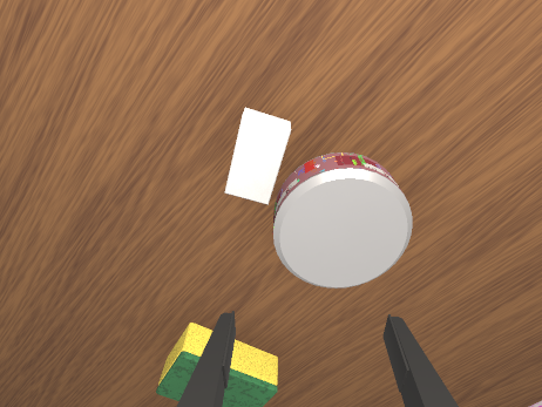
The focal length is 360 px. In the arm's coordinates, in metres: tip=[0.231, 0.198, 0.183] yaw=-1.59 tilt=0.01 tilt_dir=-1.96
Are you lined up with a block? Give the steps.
Block: pixel (257, 155)
Spot straight below the gripper: (298, 194)
Error right in the picture ≈ -0.023 m
Error up in the picture ≈ 0.018 m
Picture right, in the arm's axes = (cos(yaw), sin(yaw)) = (cos(-1.59), sin(-1.59)) = (-0.019, -1.000)
Picture up, in the arm's axes = (-sin(yaw), cos(yaw)) = (1.000, -0.019)
Move = error right · picture right + error up · picture up = -0.023 · (-0.019, -1.000) + 0.018 · (1.000, -0.019) = (0.018, 0.023) m
Target = tip + move = (0.231, 0.198) + (0.018, 0.023) = (0.249, 0.221) m
Length of the move = √(0.018² + 0.023²) = 0.029 m
Lined up (within 0.02 m)? 0.029 ≥ 0.02, so no
